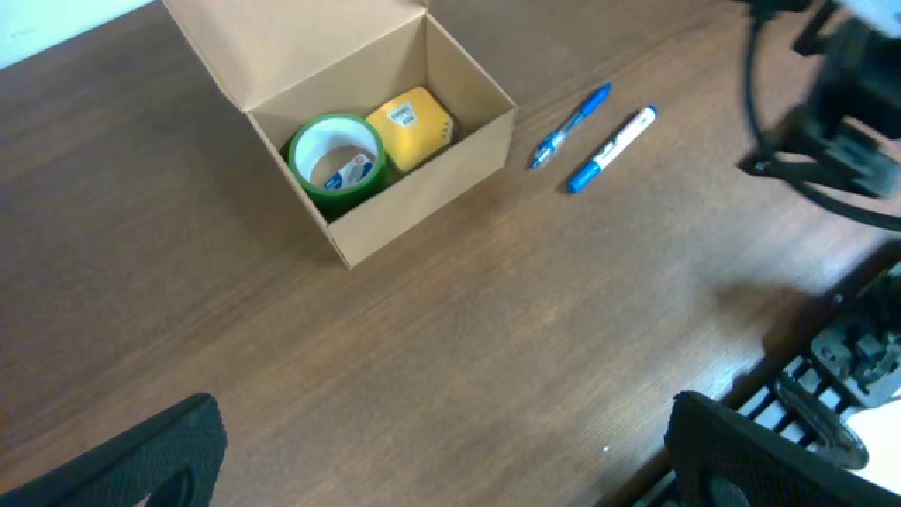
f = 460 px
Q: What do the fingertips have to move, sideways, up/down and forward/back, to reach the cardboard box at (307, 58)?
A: Left: 13 cm / up: 5 cm / forward: 36 cm
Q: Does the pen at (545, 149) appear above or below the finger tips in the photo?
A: Above
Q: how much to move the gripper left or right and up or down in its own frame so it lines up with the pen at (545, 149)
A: Right: 10 cm / down: 4 cm
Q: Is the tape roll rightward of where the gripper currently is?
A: No
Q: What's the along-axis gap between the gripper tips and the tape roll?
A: 39 cm
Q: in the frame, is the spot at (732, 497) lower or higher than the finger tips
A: Lower
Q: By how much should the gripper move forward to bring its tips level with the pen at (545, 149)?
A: 41 cm
